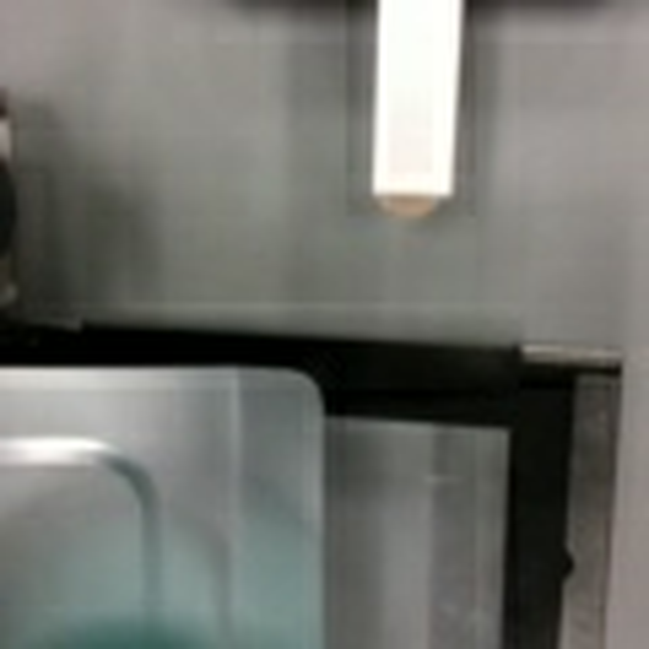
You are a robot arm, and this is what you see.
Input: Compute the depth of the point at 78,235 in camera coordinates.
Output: 28.2 centimeters.
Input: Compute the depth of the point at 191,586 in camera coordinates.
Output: 23.0 centimeters.
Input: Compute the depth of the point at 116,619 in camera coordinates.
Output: 23.2 centimeters.
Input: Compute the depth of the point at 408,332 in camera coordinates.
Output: 27.8 centimeters.
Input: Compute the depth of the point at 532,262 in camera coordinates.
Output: 27.5 centimeters.
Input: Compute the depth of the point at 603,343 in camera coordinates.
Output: 27.8 centimeters.
